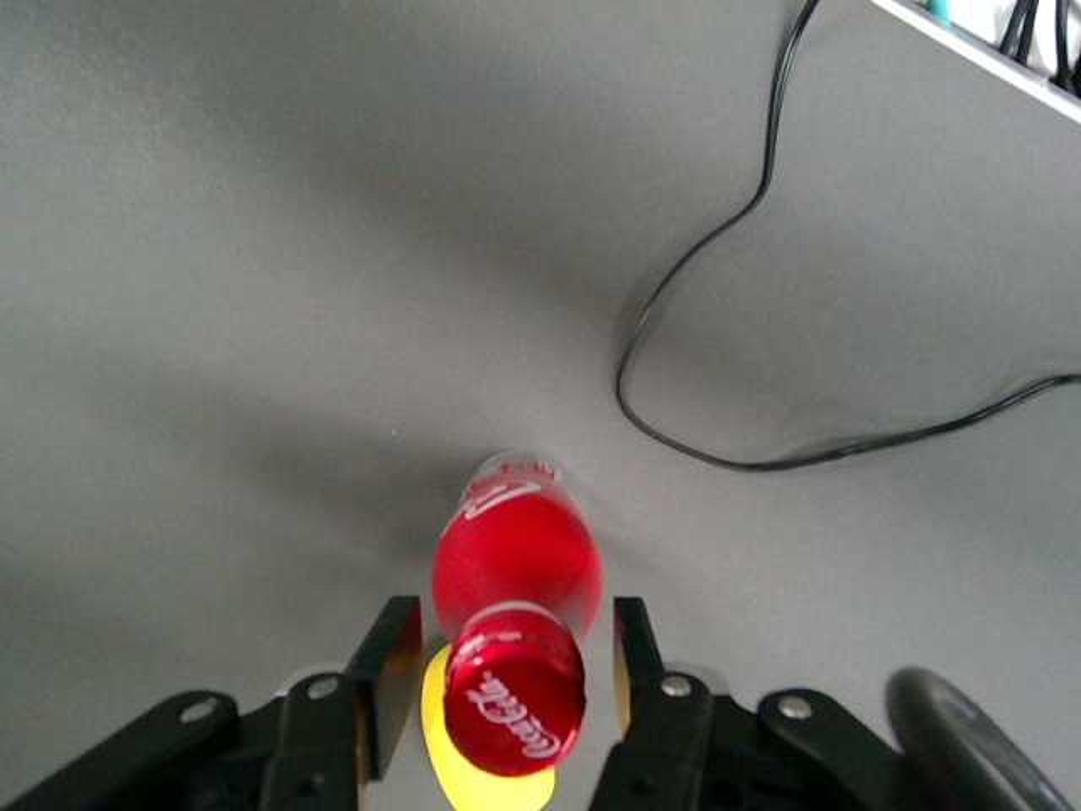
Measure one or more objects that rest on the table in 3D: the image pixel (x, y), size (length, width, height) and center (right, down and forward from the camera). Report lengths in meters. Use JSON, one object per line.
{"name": "red Coca-Cola bottle", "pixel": [517, 578], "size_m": [0.042, 0.038, 0.183], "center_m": [-0.008, 0.041, 0.207]}

